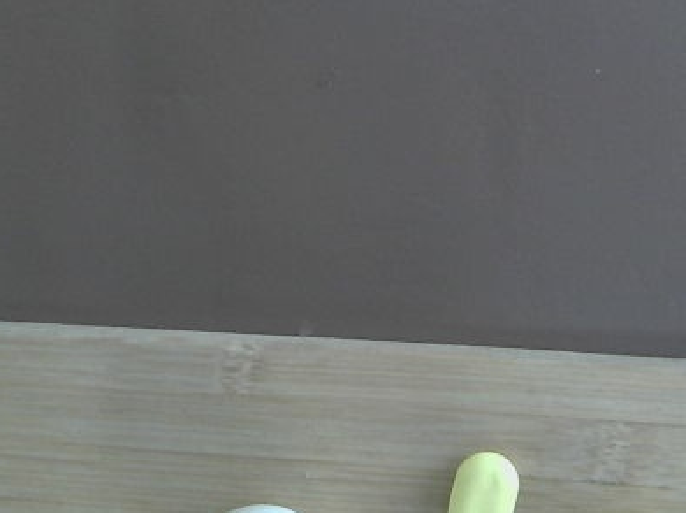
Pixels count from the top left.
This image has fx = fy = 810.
[request] Tell me the distance from the viewpoint to point (651,57). (in cm) Leave out the unit.
[reply] 28.4
[request] how far point (99,343) from point (268,201)
(in cm) Leave out the unit.
[reply] 8.1
[request] Determine whether point (268,201) is located at a distance greater than 10 cm from the camera.
[reply] yes
[request] Report the depth value at point (99,343). (in cm) Leave out the unit.
[reply] 30.5
[request] Compute the depth of point (129,473) in camera coordinates. (in cm) Leave out the unit.
[reply] 30.7
